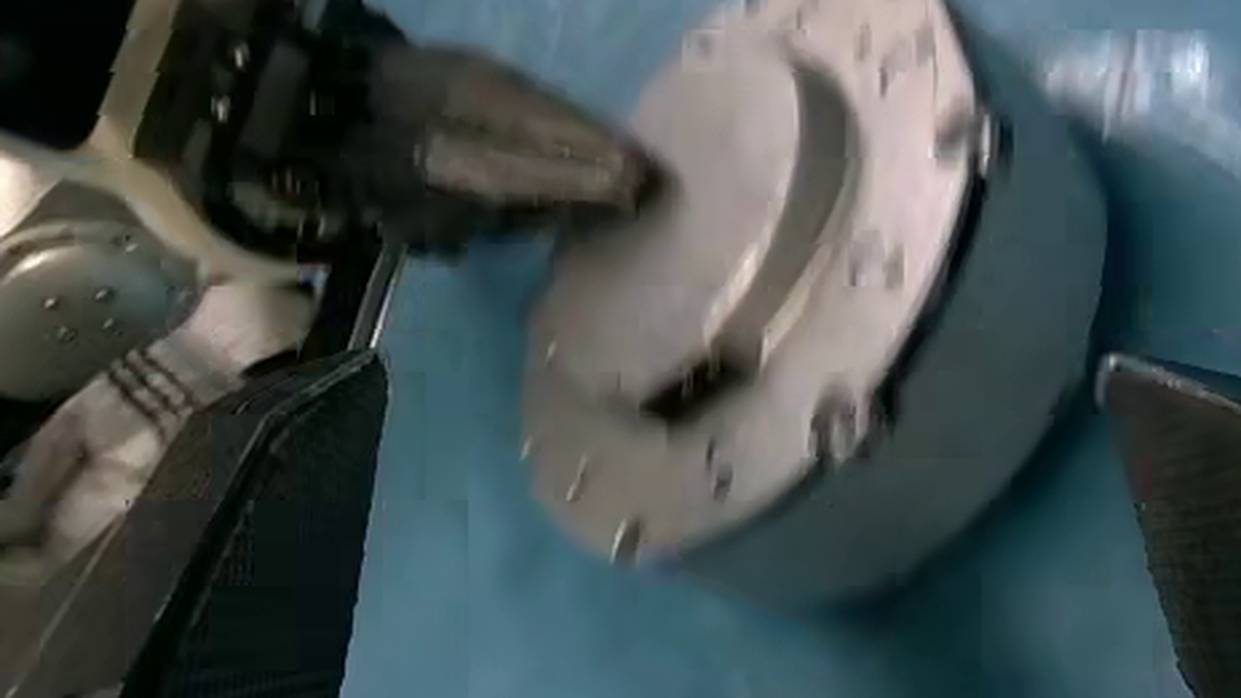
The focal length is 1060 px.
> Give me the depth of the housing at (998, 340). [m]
It's about 0.12 meters away.
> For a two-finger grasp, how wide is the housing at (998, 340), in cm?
I'd say 6 centimeters.
